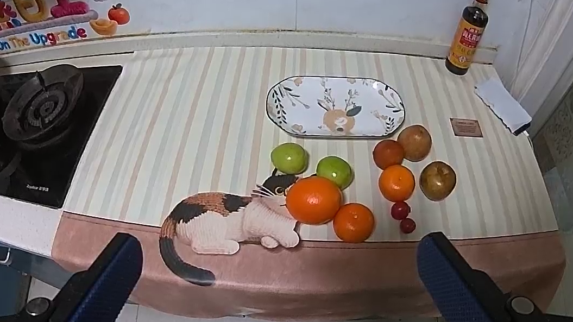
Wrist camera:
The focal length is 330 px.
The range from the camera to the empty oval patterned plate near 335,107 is 66 centimetres.
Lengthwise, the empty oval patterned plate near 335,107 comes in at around 28 centimetres.
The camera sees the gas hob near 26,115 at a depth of 65 centimetres.
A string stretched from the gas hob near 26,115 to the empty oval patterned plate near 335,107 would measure 74 centimetres.
